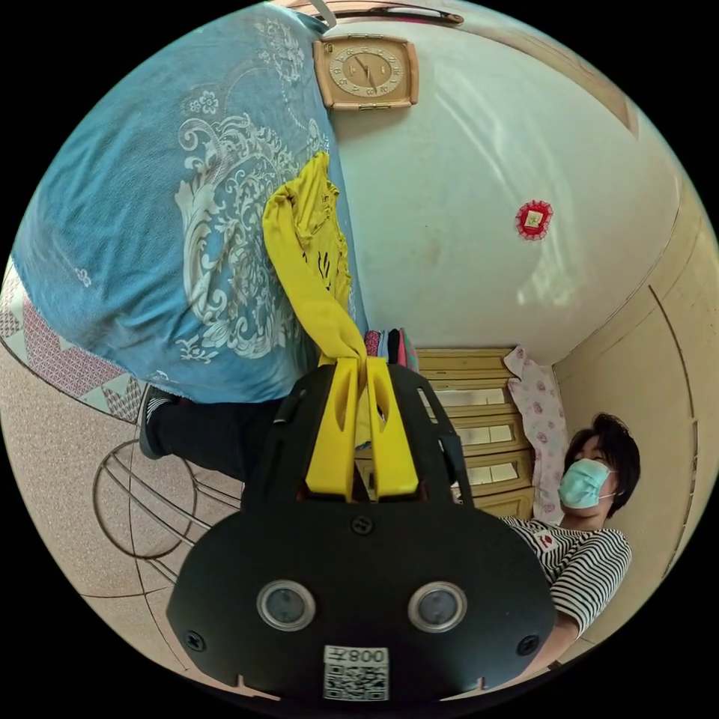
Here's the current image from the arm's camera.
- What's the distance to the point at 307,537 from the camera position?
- Around 4.4 centimetres.
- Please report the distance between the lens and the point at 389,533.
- 4.5 centimetres, roughly.
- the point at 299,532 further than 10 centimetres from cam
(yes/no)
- no
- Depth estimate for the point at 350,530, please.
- Roughly 4.6 centimetres from the viewpoint.
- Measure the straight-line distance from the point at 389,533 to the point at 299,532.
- Roughly 2.4 centimetres.
